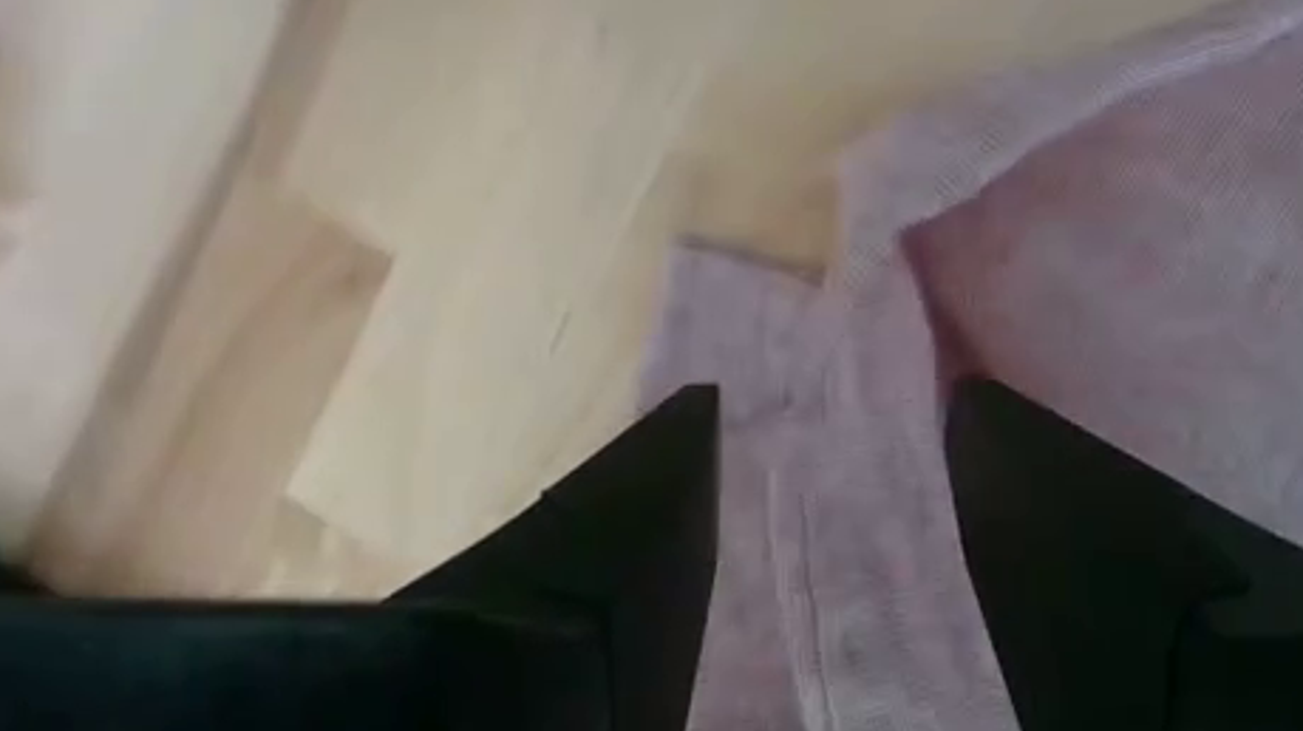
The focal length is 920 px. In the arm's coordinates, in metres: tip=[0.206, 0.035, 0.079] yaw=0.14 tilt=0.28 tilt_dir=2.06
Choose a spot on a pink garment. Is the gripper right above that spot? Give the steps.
Pink garment: at (1273, 230)
Spot straight below the gripper: (852, 311)
Error right in the picture ≈ 0.088 m
Error up in the picture ≈ 0.018 m
Picture right, in the arm's axes = (cos(yaw), sin(yaw)) = (cos(0.14), sin(0.14)) = (0.990, 0.140)
Picture up, in the arm's axes = (-sin(yaw), cos(yaw)) = (-0.140, 0.990)
Move = error right · picture right + error up · picture up = 0.088 · (0.990, 0.140) + 0.018 · (-0.140, 0.990) = (0.085, 0.030) m
New position = tip + move = (0.206, 0.035) + (0.085, 0.030) = (0.291, 0.065) m
Length of the move = √(0.085² + 0.030²) = 0.090 m
Lined up (within 0.02 m)? 0.090 ≥ 0.02, so no
